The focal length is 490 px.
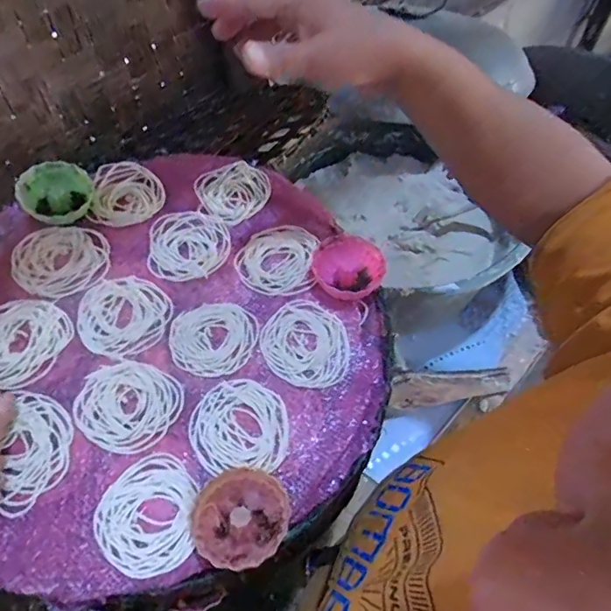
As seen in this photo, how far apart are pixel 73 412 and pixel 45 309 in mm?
94

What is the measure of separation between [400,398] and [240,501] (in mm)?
352

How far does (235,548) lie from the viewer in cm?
31.7

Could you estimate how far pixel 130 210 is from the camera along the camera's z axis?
458 mm

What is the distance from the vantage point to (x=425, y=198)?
0.800 m

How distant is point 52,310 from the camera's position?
40.0 cm

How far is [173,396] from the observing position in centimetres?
37.5

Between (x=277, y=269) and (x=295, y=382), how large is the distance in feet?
0.352

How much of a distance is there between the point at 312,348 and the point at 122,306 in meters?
0.162

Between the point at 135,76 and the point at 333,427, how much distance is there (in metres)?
0.673

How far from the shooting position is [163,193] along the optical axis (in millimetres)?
472

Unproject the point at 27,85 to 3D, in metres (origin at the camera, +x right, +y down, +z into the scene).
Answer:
(-0.371, -0.294, 0.658)

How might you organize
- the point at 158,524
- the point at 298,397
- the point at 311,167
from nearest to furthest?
the point at 158,524 < the point at 298,397 < the point at 311,167

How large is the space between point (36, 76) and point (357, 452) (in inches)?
25.58

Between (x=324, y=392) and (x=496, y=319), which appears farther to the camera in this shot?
(x=496, y=319)

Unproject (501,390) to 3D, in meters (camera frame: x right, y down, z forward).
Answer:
(0.269, 0.117, 0.677)

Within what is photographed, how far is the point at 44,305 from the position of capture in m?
0.401

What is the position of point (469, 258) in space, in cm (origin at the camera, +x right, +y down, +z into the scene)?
(24.3, -6.9, 72.8)

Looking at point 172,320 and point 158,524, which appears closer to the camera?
point 158,524

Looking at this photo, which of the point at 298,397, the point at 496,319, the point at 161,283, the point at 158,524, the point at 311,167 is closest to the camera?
the point at 158,524

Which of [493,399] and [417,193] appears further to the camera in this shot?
[417,193]

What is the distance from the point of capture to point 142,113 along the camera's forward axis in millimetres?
828

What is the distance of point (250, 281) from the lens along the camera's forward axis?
1.413 feet
